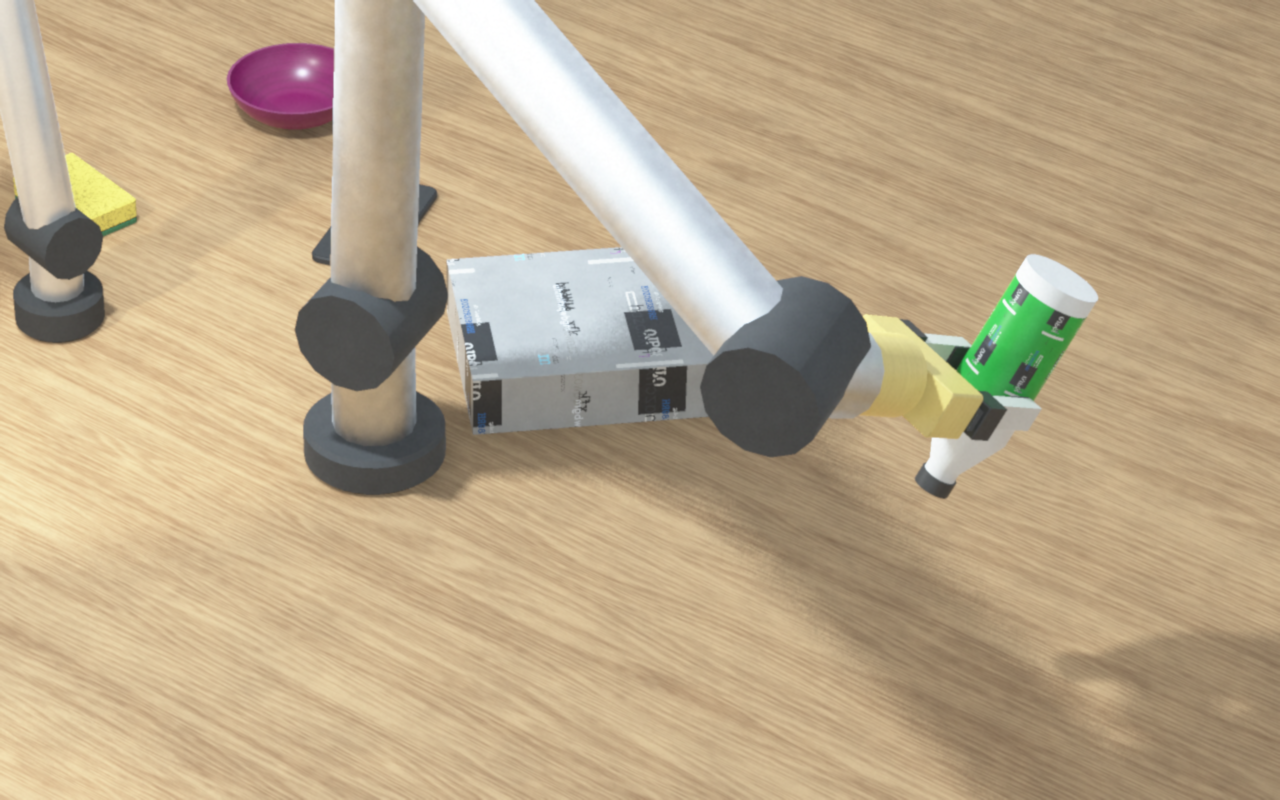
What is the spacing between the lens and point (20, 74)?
10.628 feet

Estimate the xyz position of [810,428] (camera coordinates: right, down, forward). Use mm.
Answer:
(120, 20, 2724)

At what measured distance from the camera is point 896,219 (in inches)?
141.50

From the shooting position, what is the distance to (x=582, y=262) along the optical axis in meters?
3.42

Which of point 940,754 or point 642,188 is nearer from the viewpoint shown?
point 642,188

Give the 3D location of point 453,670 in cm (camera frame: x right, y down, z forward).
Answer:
(-14.7, 21.4, 305.5)

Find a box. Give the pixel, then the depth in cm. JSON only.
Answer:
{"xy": [569, 342], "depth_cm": 332.1}

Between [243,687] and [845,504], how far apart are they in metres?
0.54

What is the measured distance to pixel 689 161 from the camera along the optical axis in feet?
12.03

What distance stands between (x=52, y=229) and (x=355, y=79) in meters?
0.44

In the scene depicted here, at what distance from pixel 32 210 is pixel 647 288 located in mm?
538

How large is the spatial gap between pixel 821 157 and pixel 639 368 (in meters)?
0.47

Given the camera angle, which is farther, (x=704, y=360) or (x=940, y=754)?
(x=704, y=360)

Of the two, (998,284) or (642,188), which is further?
(998,284)

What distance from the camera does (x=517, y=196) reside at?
3610 mm

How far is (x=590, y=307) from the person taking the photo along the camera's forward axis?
11.039ft

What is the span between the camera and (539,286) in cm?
338.9

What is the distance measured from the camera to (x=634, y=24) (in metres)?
3.87
